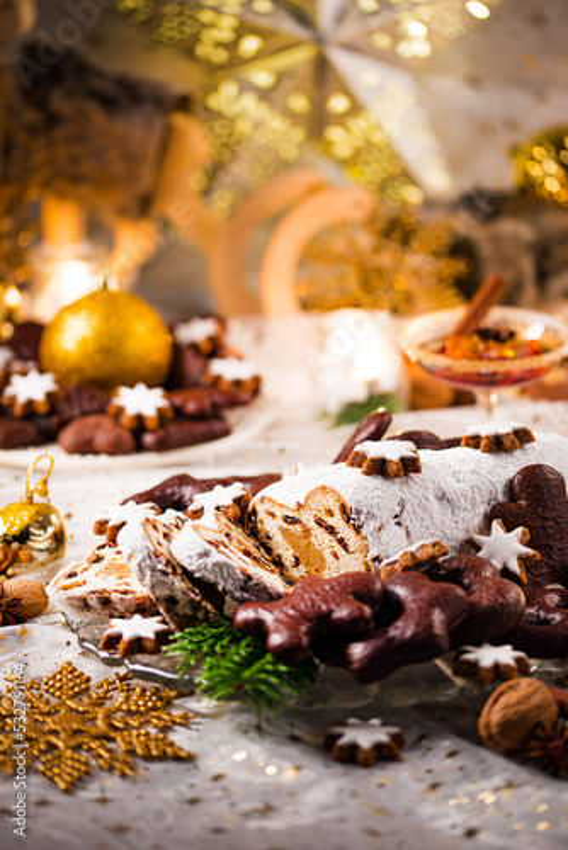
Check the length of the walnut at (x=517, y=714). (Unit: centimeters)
3.8
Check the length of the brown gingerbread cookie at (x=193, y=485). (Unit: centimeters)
9.1
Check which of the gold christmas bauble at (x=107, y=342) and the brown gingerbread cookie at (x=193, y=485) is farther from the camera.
gold christmas bauble
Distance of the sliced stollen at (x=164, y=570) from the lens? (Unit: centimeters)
72.4
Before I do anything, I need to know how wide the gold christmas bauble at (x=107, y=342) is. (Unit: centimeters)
7.4
